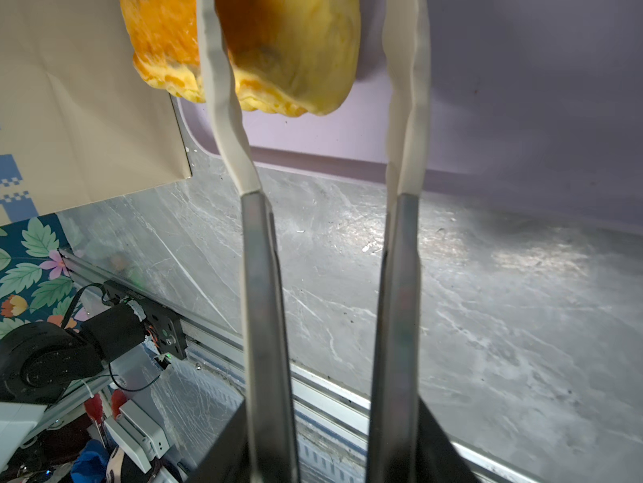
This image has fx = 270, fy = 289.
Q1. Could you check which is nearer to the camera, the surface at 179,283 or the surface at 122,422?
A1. surface at 179,283

